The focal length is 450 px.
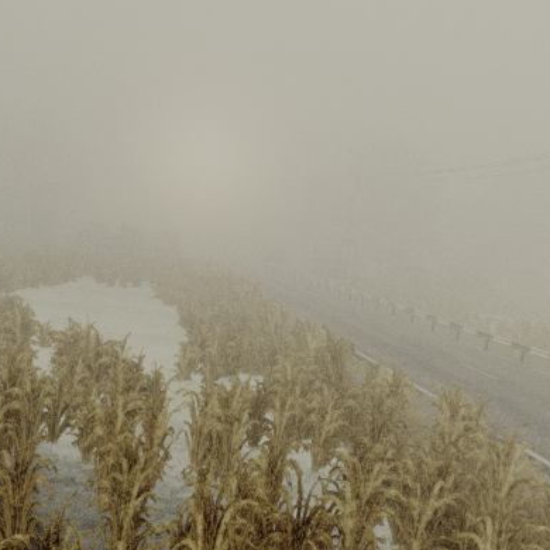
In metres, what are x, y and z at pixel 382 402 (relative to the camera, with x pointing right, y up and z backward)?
(2.17, -2.61, -9.14)

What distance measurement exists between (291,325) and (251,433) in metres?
12.8

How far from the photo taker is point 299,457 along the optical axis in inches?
382

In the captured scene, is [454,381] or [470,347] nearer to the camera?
[454,381]

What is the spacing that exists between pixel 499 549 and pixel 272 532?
2.69 m

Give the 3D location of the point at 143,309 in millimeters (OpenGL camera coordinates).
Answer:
(-7694, -2067, -25725)

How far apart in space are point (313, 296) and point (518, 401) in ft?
64.0

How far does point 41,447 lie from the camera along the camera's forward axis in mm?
8425

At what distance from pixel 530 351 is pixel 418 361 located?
5.73 m

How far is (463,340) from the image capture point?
24.3 metres

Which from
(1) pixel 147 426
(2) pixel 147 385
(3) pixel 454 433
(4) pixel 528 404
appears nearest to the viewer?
(1) pixel 147 426

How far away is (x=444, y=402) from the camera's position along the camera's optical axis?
8.90 metres

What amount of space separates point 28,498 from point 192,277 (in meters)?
25.8

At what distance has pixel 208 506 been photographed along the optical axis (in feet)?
15.1

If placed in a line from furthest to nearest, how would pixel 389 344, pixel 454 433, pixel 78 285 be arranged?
pixel 78 285, pixel 389 344, pixel 454 433

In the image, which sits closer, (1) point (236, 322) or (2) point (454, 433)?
(2) point (454, 433)

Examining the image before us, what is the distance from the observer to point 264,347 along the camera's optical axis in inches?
572

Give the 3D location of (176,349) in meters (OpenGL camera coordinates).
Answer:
(-4.11, -3.12, -18.43)

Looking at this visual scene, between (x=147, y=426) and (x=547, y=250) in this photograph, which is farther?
(x=547, y=250)
